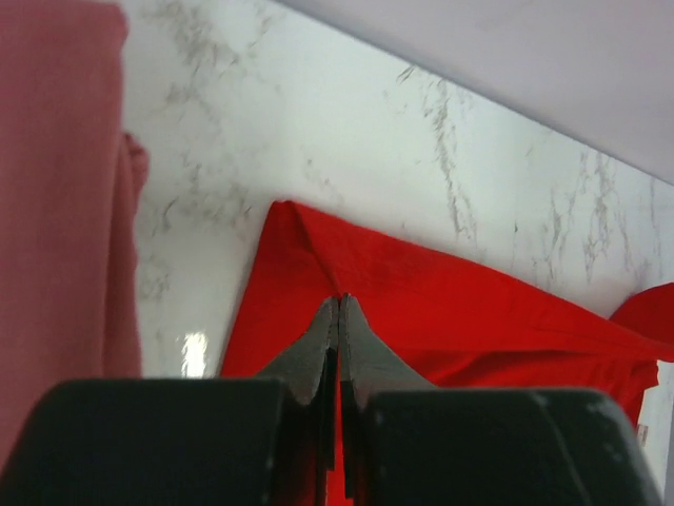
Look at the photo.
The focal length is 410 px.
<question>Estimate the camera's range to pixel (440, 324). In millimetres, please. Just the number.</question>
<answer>281</answer>
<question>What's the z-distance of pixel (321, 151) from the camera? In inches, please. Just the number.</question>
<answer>8.6</answer>
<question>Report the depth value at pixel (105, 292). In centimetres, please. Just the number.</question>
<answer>11.6</answer>
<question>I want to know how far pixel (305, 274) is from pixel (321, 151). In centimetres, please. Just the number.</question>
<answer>6.5</answer>
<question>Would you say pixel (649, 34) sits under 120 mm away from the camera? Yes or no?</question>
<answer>no</answer>
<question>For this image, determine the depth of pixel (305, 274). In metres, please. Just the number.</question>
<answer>0.215</answer>
